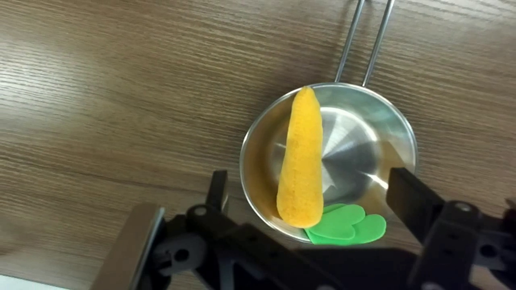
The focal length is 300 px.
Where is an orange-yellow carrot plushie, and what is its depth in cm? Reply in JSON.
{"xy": [300, 169], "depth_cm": 19.6}
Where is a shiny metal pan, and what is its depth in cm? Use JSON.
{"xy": [363, 112], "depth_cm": 23.8}
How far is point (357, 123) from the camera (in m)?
0.245
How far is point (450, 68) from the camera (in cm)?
23.3
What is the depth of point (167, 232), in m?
0.111
